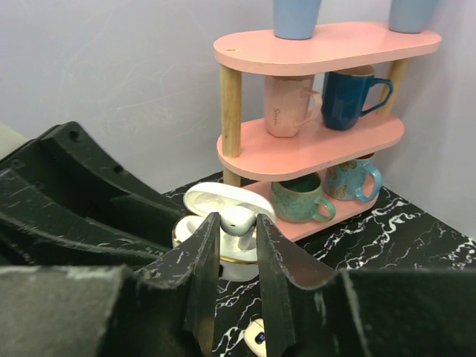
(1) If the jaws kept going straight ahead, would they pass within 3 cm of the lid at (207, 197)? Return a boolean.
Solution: true
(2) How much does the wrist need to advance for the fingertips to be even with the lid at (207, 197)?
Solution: roughly 1.9 cm
